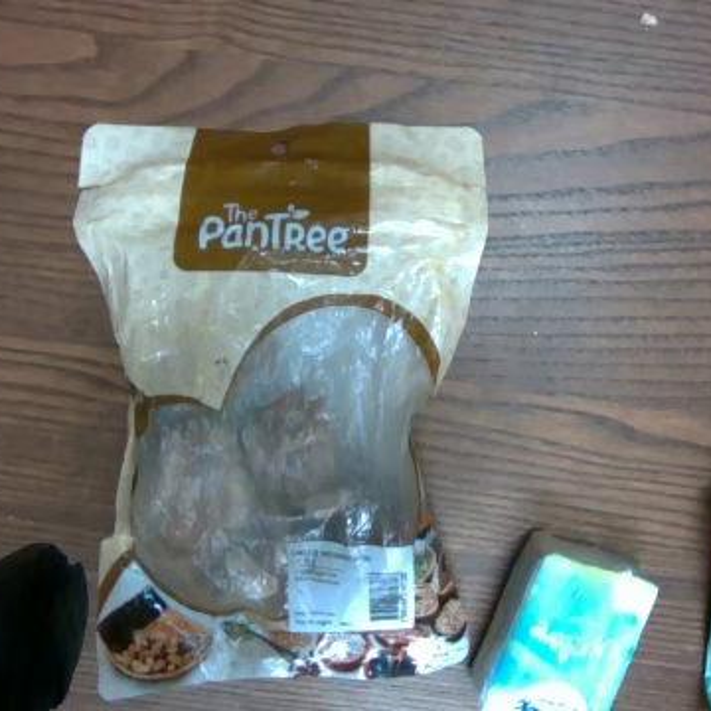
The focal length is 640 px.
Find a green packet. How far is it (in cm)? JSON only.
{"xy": [575, 601], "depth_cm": 25.3}
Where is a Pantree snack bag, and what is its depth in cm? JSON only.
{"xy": [283, 245], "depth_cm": 23.0}
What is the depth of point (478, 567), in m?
0.278
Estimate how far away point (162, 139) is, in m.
0.249
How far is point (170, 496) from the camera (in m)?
0.237
